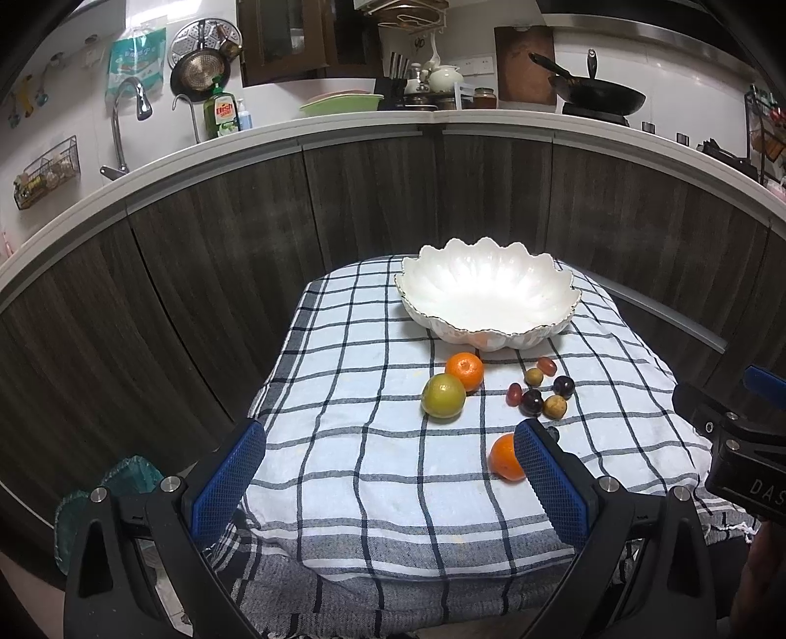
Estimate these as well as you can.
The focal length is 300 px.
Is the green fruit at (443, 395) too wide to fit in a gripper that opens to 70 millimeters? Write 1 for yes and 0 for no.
0
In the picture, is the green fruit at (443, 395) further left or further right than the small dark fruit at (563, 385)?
Left
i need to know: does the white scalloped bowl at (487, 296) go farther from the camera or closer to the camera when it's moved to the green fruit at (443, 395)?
Closer
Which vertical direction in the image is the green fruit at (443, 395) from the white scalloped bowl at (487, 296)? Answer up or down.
Down
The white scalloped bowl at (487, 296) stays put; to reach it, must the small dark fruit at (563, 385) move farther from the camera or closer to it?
Farther
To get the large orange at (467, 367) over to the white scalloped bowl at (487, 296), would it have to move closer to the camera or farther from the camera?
Farther
